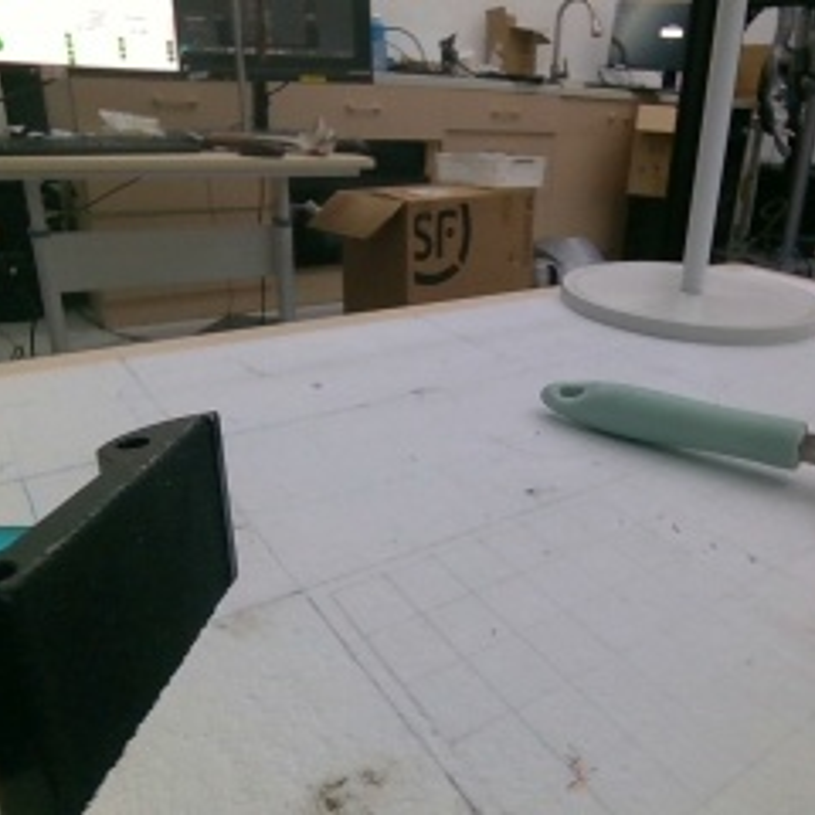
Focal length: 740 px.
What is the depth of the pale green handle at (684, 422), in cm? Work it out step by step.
Physical size ≈ 12.4 cm
Edges: (541, 394), (798, 445)
Size in the image = √((798 − 541)² + (445 − 394)²) = 262 px
Distance from the camera = focal length × physical size / size in the image = 740 × 12.4 / 262 = 35.0 cm
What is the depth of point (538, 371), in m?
0.44
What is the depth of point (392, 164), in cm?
262.0
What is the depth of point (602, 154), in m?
3.19
